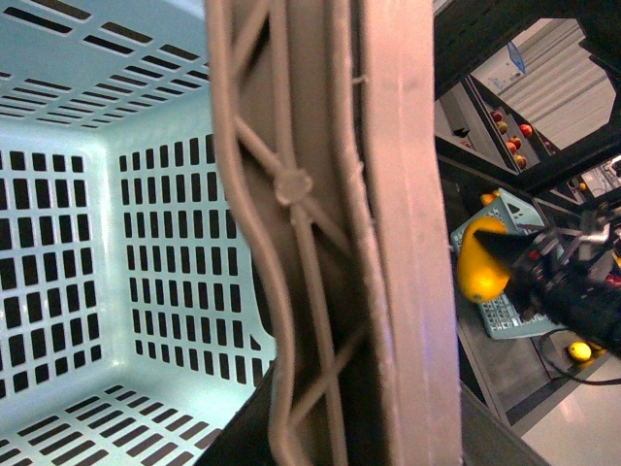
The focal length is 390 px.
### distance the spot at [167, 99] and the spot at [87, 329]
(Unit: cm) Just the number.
18.8

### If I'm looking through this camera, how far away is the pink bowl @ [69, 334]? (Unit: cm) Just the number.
No pink bowl visible.

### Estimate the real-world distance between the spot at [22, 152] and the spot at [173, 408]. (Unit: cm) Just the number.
21.1

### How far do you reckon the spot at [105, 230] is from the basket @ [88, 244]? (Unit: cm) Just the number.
1.7

